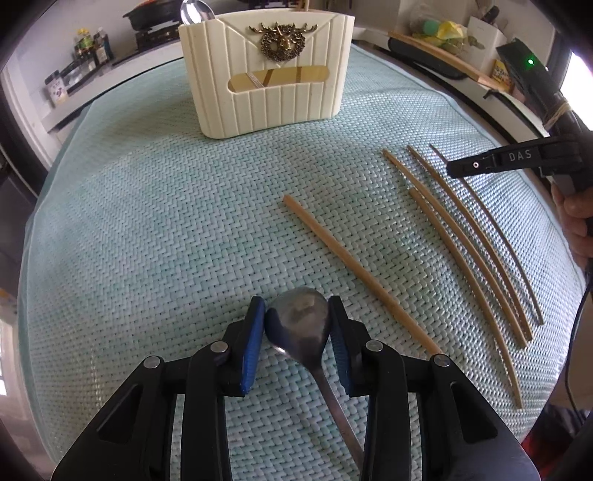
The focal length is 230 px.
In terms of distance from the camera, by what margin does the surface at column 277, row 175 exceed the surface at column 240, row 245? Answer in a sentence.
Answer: The front-to-back separation from the surface at column 240, row 245 back to the surface at column 277, row 175 is 31 millimeters.
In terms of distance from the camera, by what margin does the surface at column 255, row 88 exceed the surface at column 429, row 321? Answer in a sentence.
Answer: The front-to-back separation from the surface at column 429, row 321 back to the surface at column 255, row 88 is 44 millimeters.
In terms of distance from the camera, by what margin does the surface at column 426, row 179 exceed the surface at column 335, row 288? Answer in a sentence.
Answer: The front-to-back separation from the surface at column 335, row 288 back to the surface at column 426, row 179 is 52 millimeters.
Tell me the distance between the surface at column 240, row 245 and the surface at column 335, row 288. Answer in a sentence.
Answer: The direct distance between the surface at column 240, row 245 and the surface at column 335, row 288 works out to 69 millimeters.
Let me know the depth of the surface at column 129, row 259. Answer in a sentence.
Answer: The distance between the lens and the surface at column 129, row 259 is 145 millimeters.
